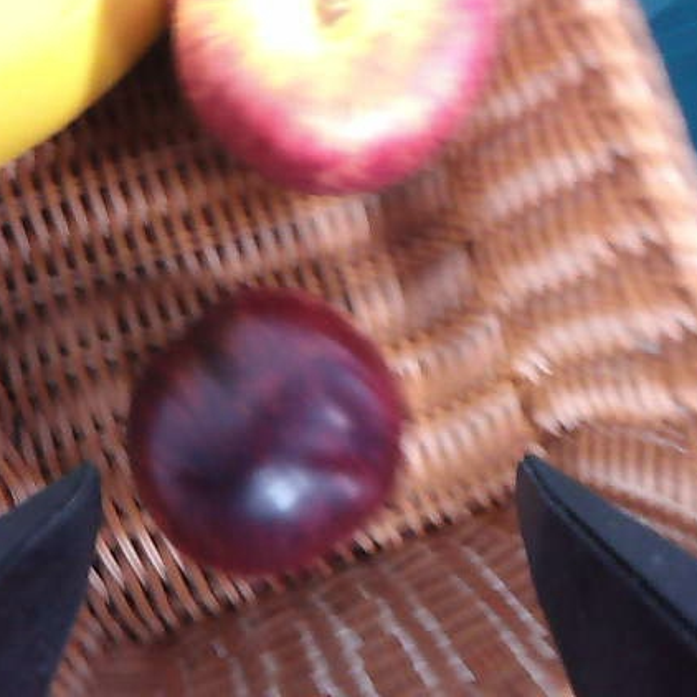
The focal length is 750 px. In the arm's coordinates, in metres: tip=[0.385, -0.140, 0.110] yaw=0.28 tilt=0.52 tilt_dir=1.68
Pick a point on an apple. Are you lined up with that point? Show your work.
Apple: at (336, 38)
Going straight down, the gripper lands at: (309, 475)
Error right in the image ~ 0.005 m
Error up in the image ~ 0.082 m
Image right, in the arm's axes = (cos(yaw), sin(yaw)) = (cos(0.28), sin(0.28)) = (0.961, 0.276)
Image up, in the arm's axes = (-sin(yaw), cos(yaw)) = (-0.276, 0.961)
Move = error right * image right + error up * image up = 0.005 * (0.961, 0.276) + 0.082 * (-0.276, 0.961) = (-0.018, 0.080) m
Target = tip + move = (0.385, -0.140) + (-0.018, 0.080) = (0.367, -0.060) m
Length of the move = sqrt((-0.018)**2 + 0.080**2) = 0.082 m
Lined up (within 0.02 m)? 0.082 >= 0.02, so no
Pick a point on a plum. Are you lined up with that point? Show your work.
Plum: at (268, 430)
Going straight down, the gripper lands at: (309, 475)
Error right in the image ~ -0.008 m
Error up in the image ~ 0.009 m
Image right, in the arm's axes = (cos(yaw), sin(yaw)) = (cos(0.28), sin(0.28)) = (0.961, 0.276)
Image up, in the arm's axes = (-sin(yaw), cos(yaw)) = (-0.276, 0.961)
Move = error right * image right + error up * image up = -0.008 * (0.961, 0.276) + 0.009 * (-0.276, 0.961) = (-0.010, 0.006) m
Target = tip + move = (0.385, -0.140) + (-0.010, 0.006) = (0.375, -0.134) m
Length of the move = sqrt((-0.010)**2 + 0.006**2) = 0.012 m
Lined up (within 0.02 m)? 0.012 < 0.02, so yes
